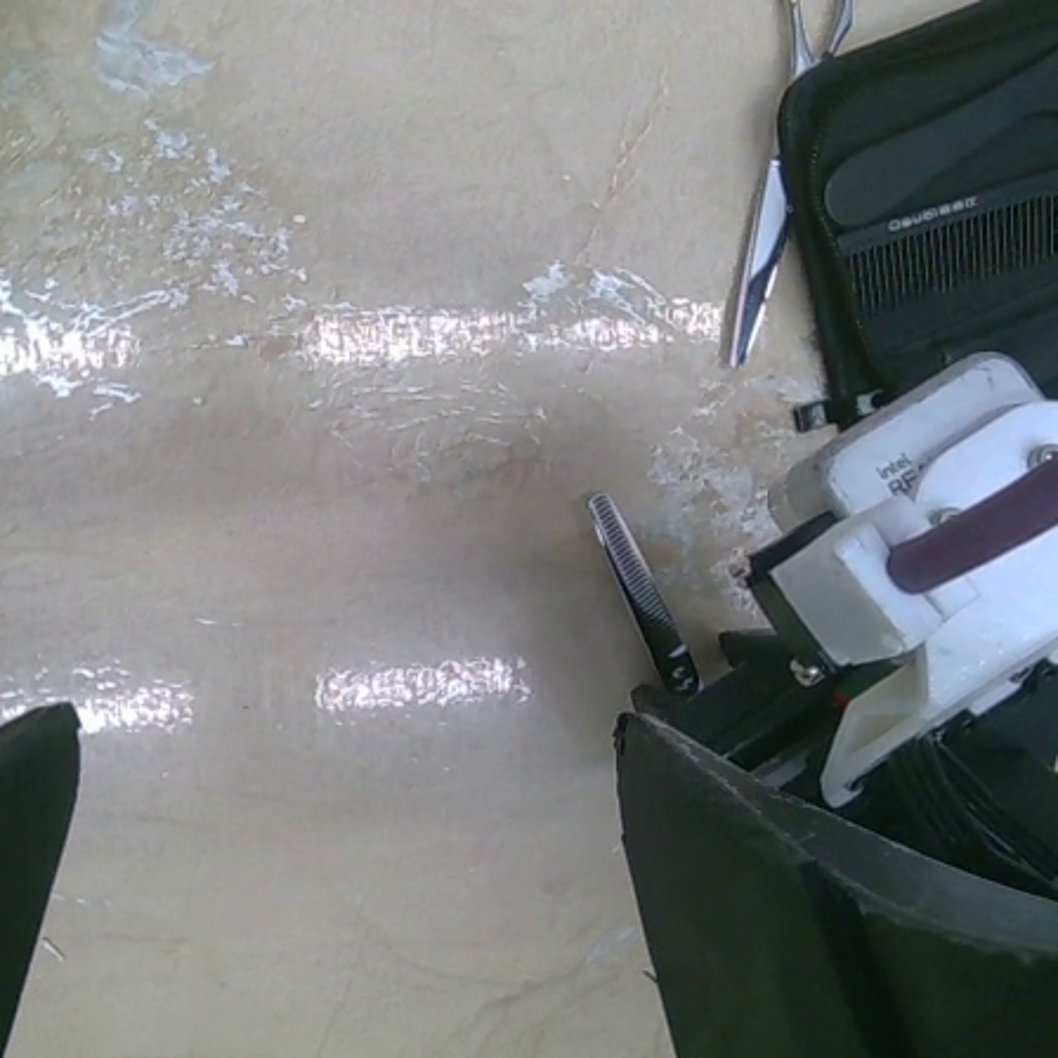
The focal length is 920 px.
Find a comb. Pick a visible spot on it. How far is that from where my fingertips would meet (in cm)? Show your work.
Where the fingertips would meet: at (344, 726), depth ≈ 14.8 cm
Comb: at (964, 242), depth ≈ 28.9 cm
Forward = object depth - fingertip depth = 28.9 - 14.8 = 14.1 cm
Right of the fingertips ≈ 18.9 cm
Down from the fingertips ≈ -13.0 cm
Total distance = √(forward² + right² + down²) = √(14.1² + 18.9² + (-13.0)²) = 26.9 cm
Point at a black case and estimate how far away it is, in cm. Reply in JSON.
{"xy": [985, 119], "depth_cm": 27.8}
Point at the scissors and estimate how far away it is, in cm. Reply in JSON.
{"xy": [771, 218], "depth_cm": 28.9}
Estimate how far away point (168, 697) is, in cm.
29.7
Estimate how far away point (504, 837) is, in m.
0.320
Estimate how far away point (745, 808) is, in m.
0.100
